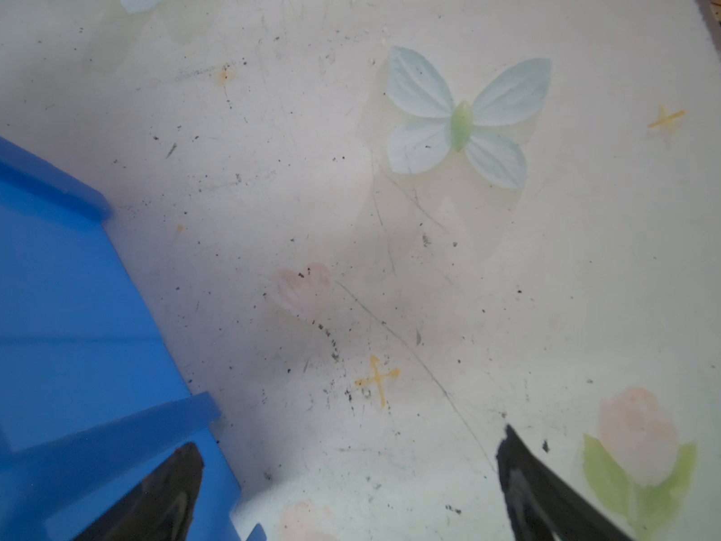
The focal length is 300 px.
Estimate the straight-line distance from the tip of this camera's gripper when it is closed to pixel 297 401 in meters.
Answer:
0.086

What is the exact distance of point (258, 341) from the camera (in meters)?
0.176

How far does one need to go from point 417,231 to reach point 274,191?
0.093 metres

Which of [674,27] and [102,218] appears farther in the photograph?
[674,27]

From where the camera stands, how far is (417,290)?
0.592ft

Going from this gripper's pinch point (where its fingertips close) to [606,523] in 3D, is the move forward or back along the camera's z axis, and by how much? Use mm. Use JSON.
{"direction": "back", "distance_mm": 30}

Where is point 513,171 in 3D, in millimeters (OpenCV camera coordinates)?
(94, -57, 193)

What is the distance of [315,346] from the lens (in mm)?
175

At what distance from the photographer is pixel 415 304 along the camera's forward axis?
17.9 cm

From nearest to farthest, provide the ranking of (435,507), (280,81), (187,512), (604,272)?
(187,512) → (435,507) → (604,272) → (280,81)

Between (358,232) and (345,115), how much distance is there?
0.246 feet

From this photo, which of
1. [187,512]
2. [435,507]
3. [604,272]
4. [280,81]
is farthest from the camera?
[280,81]

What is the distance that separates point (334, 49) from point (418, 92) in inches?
2.53

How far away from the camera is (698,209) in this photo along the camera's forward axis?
0.187 meters

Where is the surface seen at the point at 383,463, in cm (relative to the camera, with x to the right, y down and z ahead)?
(1.3, 10.0, 16.4)

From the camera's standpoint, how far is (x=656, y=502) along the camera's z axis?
0.523 ft

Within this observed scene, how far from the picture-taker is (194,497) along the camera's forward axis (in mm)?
84

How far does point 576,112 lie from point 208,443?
287 mm

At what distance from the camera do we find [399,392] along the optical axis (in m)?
0.170

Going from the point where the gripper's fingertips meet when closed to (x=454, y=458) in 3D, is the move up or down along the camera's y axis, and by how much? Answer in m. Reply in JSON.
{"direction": "down", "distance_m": 0.042}

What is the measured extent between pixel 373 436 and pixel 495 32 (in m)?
0.251

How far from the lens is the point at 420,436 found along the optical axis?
0.166m

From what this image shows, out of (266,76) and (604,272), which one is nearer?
(604,272)

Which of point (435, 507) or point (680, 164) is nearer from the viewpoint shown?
point (435, 507)

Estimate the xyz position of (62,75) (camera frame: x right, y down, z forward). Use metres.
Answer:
(-0.208, -0.127, 0.209)

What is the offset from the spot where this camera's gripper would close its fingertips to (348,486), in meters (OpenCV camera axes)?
(-0.002, 0.057, 0.070)

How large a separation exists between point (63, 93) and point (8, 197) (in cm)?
12.1
